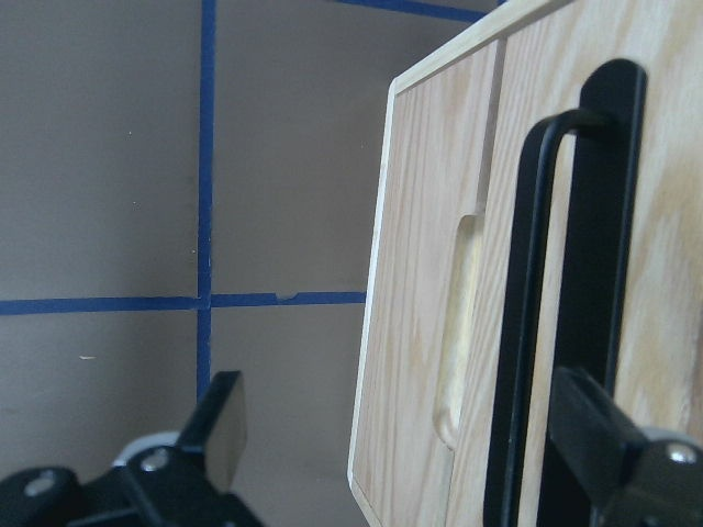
**Question:** Distance to point (163,136) exceeds distance to point (566,340) by how much, in inches?
**Answer:** Approx. 6.9in.

**Question:** Distance to point (17,268) exceeds distance to point (480,205) by how much, in inches?
**Answer:** Approx. 3.3in.

**Question:** Distance to point (472,488) exceeds distance to point (160,496) by how much, in inches?
**Answer:** Approx. 6.5in.

